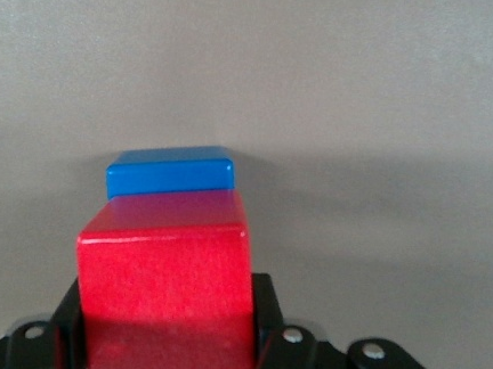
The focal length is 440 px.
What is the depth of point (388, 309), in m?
0.232
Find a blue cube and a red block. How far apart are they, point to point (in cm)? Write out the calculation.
Blue cube: at (170, 173), depth ≈ 17.5 cm
Red block: at (163, 298), depth ≈ 12.6 cm
Difference in the image plane ≈ 3.2 cm
Depth difference = 17.5 − 12.6 = 4.9 cm
Straight-line distance = √(difference in the image plane² + depth difference²) = √(3.2² + 4.9²) = 5.9 cm
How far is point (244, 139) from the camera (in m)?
0.220
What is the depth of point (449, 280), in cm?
23.1
